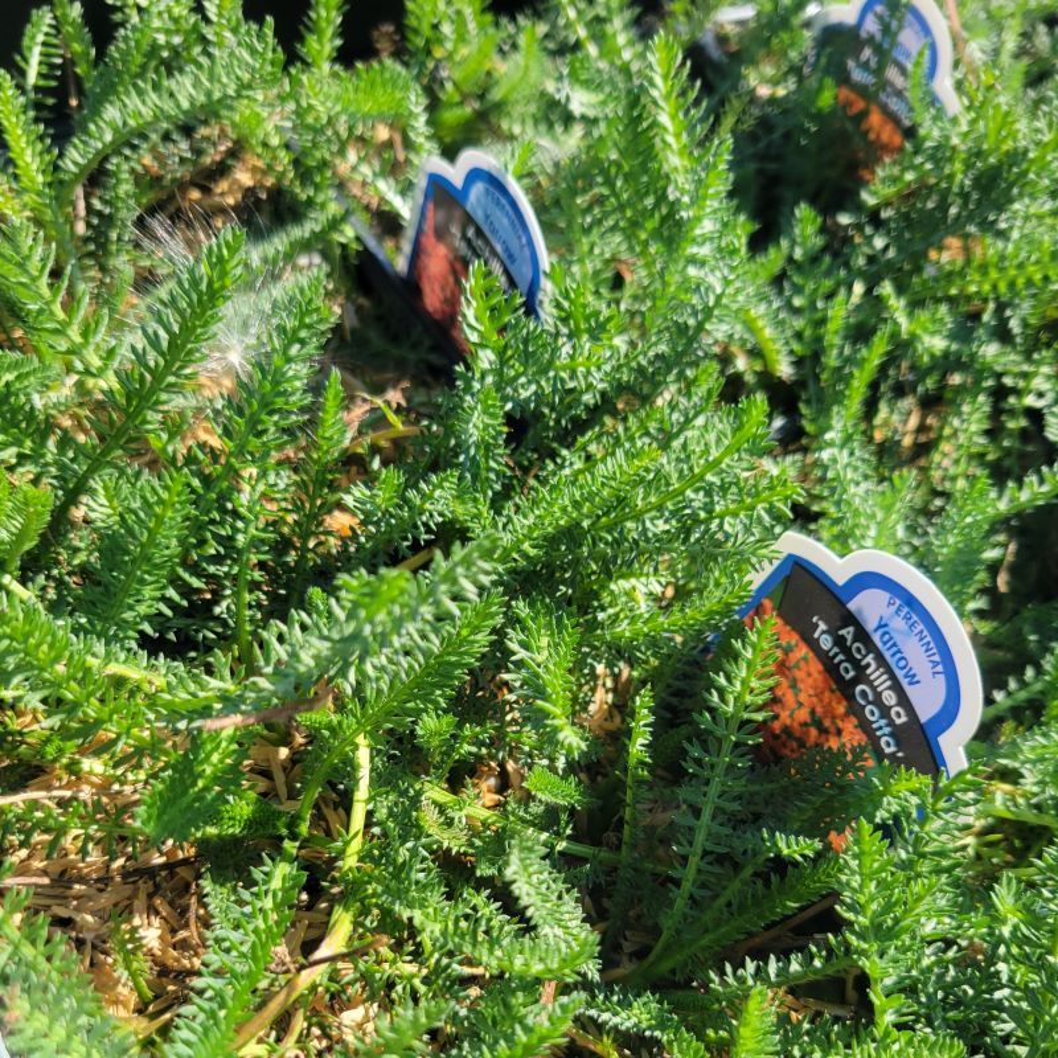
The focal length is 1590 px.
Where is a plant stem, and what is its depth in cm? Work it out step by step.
Pixel: (337, 914)
Edge pixels: (234, 1052), (366, 739)
Size in pixels = √((366 - 234)² + (1052 - 739)²) = 340 px
Real size ≈ 6.5 cm
Distance = focal length × real size / size in pixels = 1590 × 6.5 / 340 = 30.4 cm
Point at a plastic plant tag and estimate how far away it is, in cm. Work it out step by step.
Pixel: (866, 660)
Edge pixels: (776, 562), (964, 766)
Size in pixels = √((964 - 776)² + (766 - 562)²) = 277 px
Real size ≈ 5.8 cm
Distance = focal length × real size / size in pixels = 1590 × 5.8 / 277 = 33.3 cm
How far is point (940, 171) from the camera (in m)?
0.43
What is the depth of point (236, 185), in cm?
42.9
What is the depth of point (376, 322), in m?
0.44
